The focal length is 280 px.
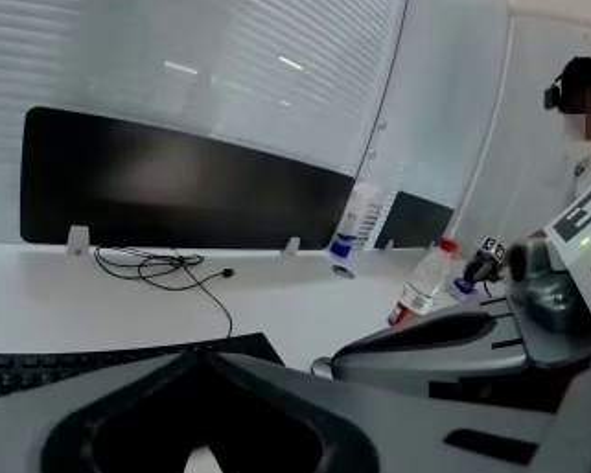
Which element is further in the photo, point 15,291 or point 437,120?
point 437,120

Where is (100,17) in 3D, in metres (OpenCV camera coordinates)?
(-0.281, -0.358, 0.291)

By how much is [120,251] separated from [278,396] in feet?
1.681

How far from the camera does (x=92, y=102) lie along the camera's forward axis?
0.343 metres

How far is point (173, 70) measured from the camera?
416 mm

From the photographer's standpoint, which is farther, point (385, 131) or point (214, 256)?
point (385, 131)

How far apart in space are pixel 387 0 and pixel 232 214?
2.571 ft

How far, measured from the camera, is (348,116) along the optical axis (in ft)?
2.540

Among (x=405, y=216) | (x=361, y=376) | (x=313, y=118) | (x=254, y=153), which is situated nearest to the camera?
(x=361, y=376)

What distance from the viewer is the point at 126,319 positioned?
0.332 m

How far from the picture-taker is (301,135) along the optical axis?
0.685m

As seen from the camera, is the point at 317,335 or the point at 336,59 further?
the point at 336,59

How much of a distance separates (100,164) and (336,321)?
1.739ft

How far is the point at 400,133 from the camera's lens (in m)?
0.960

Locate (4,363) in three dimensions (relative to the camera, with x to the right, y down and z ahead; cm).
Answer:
(-26.9, 13.6, 16.1)

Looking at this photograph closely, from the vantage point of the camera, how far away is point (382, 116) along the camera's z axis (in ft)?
2.799

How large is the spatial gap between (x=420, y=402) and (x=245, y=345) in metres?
0.335

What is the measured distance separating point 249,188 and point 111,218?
0.296m

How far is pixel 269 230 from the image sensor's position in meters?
0.701

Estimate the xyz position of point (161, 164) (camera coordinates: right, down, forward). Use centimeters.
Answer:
(-22.8, -12.7, 43.4)

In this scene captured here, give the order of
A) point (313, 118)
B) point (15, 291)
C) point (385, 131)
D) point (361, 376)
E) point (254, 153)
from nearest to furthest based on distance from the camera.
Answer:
1. point (361, 376)
2. point (15, 291)
3. point (254, 153)
4. point (313, 118)
5. point (385, 131)

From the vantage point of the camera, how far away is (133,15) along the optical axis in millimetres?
325

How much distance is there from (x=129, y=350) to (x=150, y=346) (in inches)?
1.90
